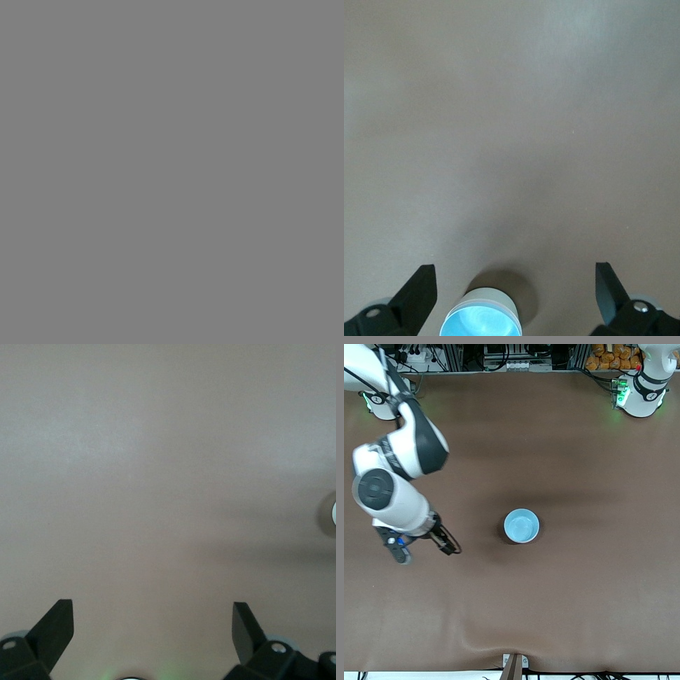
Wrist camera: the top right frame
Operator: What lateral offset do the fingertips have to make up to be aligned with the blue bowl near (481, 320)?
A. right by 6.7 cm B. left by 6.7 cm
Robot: B
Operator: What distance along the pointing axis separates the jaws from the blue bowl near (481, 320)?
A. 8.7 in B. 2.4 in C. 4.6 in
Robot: A
